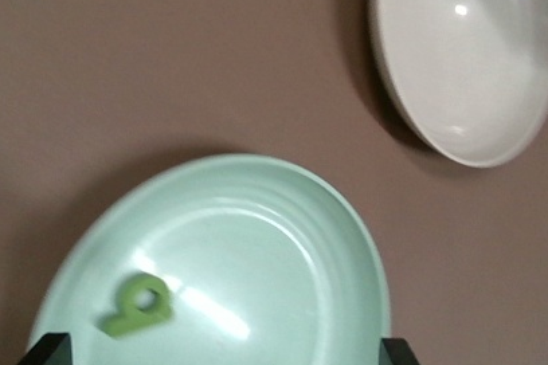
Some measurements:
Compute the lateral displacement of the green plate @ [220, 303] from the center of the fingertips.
0.010 m left
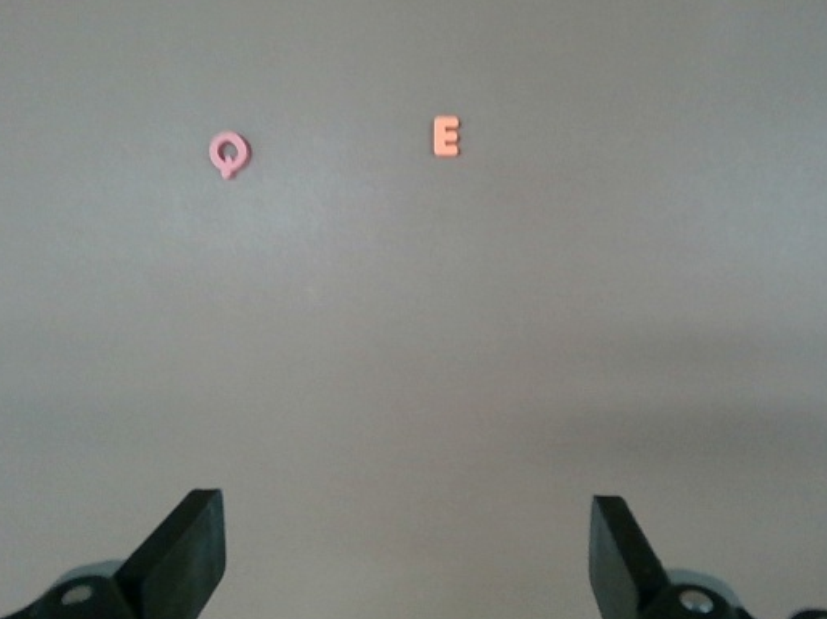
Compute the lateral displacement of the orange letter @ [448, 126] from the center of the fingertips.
0.010 m right
